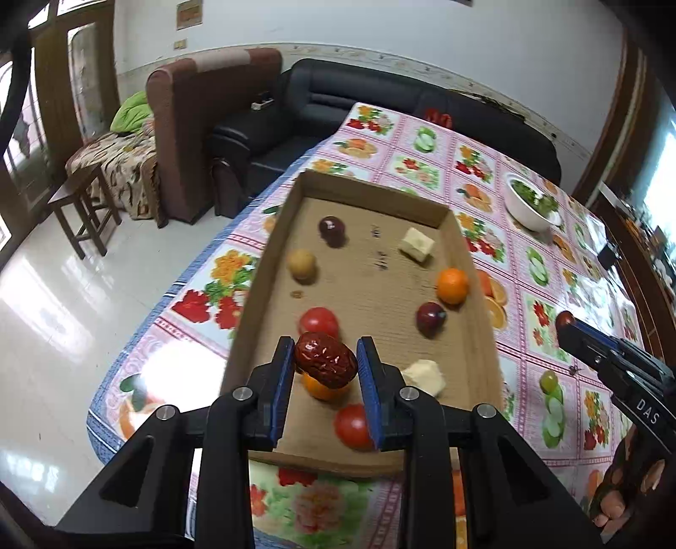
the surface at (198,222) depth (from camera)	55 inches
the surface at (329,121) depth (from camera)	51 inches
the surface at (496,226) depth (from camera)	15 inches
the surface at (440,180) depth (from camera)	17 inches
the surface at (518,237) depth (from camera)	14 inches
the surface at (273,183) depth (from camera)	14 inches
